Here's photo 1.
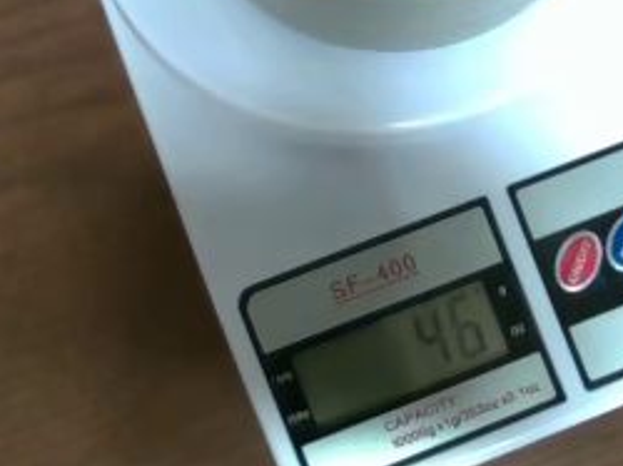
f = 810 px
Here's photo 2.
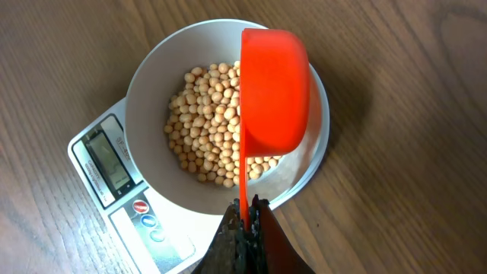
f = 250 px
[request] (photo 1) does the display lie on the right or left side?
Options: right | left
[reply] right
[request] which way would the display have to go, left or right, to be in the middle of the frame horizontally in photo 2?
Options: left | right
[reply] right
